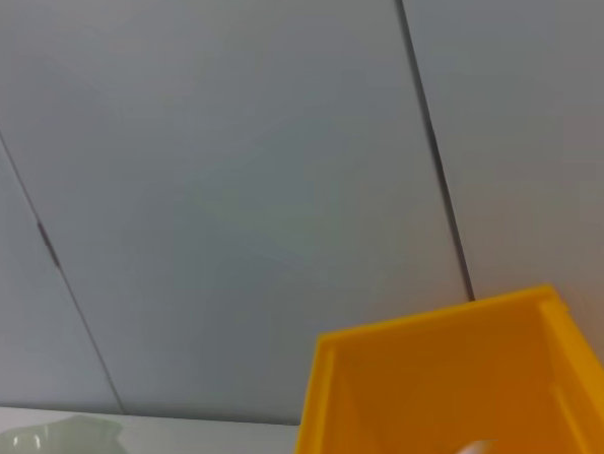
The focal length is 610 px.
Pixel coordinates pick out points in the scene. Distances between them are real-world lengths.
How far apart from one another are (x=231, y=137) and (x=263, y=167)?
0.031m

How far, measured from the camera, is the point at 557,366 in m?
0.338

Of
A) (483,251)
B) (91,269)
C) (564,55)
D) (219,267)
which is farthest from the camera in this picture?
(91,269)

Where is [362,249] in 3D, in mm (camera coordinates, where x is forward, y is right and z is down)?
(424, 42, 15)

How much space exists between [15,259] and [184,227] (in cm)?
23.1

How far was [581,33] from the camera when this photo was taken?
31.3 centimetres

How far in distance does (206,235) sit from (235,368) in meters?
0.126

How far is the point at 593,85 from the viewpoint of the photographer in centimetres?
31.9

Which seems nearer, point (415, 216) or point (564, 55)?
point (564, 55)

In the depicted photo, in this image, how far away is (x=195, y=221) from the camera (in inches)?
19.23

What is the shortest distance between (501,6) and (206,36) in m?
0.193

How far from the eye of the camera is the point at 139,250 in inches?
20.94

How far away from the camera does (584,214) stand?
1.138 feet

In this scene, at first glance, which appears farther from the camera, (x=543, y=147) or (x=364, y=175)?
(x=364, y=175)

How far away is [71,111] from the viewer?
50.5cm

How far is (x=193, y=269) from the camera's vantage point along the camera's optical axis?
51.0 centimetres

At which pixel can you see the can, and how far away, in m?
(446, 393), 0.375 m

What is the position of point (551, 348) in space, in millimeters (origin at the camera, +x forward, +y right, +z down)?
(344, 139, 68)
